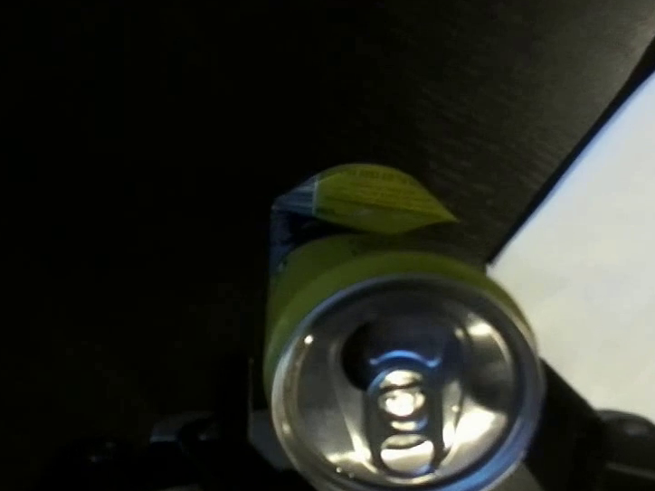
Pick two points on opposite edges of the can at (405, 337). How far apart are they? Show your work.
Physical size ≈ 6.0 cm
Endpoints: (266, 337), (532, 337)
Apparent size = 532 - 266 = 266 px
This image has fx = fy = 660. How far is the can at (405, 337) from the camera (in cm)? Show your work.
Distance from the camera = focal length * physical size / apparent size = 660 * 6.0 / 266 = 14.9 cm
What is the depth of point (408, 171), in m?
0.254
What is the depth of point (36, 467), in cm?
31.2
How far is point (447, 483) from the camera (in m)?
0.152
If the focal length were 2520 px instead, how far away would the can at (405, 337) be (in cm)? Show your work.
Distance from the camera = focal length * physical size / apparent size = 2520 * 6.0 / 266 = 56.8 cm
